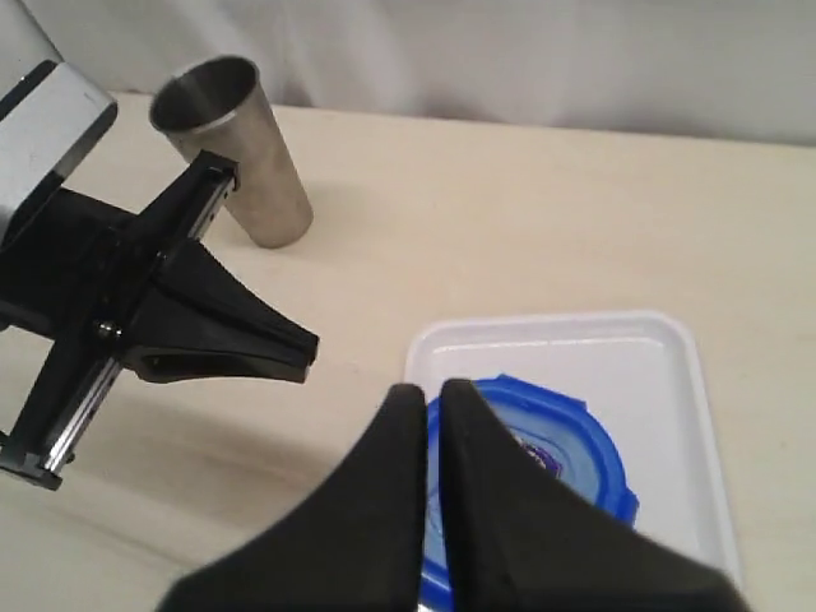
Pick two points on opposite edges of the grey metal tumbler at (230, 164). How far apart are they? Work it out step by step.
True size ≈ 16.2 cm
Endpoints: (192, 66), (263, 246)
Size in pixels = √((263 - 192)² + (246 - 66)²) = 193 px
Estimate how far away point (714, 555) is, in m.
0.355
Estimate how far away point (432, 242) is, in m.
0.543
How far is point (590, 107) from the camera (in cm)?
57.2
